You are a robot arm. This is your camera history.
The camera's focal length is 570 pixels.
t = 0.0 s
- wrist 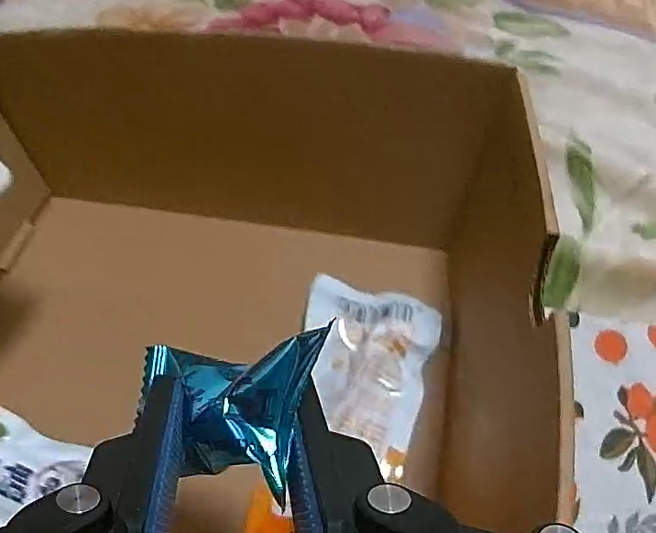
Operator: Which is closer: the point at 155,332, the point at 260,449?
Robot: The point at 260,449.
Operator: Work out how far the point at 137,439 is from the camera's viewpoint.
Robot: About 9.3 cm.
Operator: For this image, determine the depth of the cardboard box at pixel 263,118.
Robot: About 28.2 cm.
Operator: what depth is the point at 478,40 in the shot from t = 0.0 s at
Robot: About 57.3 cm.
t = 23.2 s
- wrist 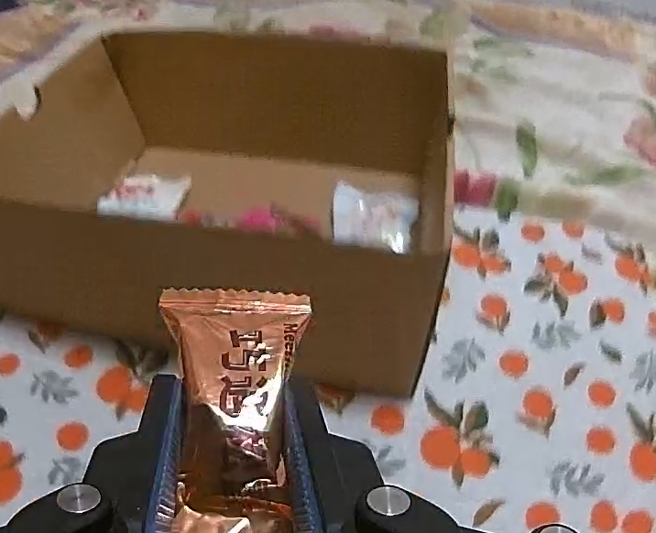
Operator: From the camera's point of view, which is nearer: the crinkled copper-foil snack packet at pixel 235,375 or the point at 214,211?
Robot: The crinkled copper-foil snack packet at pixel 235,375.
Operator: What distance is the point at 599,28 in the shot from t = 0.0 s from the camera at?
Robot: About 60.6 cm.
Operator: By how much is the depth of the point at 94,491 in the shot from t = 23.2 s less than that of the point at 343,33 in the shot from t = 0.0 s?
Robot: 49.8 cm.
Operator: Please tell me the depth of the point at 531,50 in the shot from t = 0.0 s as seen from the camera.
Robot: About 56.1 cm.
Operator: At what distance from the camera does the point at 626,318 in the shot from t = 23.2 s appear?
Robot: About 38.3 cm.
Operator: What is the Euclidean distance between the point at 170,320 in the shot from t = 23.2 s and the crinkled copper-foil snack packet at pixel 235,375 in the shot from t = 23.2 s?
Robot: About 2.1 cm.
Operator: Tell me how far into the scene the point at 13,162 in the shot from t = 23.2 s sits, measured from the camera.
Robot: About 35.8 cm.
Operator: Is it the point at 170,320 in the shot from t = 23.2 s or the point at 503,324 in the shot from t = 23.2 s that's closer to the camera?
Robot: The point at 170,320 in the shot from t = 23.2 s.
